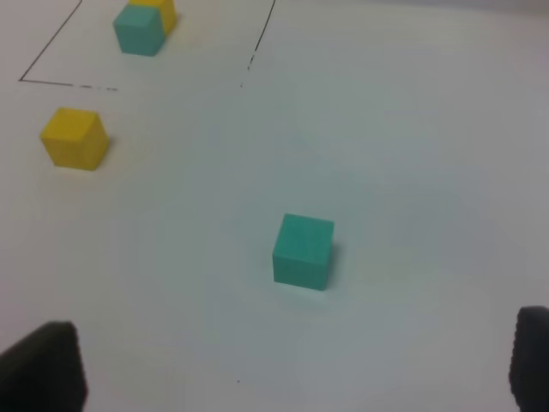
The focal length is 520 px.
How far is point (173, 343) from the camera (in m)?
0.391
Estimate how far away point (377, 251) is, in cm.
43.8
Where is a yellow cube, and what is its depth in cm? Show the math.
Pixel: (75, 139)
Endpoints: (41, 134), (108, 143)
Apparent size = √((108 − 41)² + (143 − 134)²) = 68 px
True size ≈ 6.2 cm
Distance from the camera = focal length × true size / apparent size = 520 × 6.2 / 68 = 47.4 cm
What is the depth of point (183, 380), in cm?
37.3
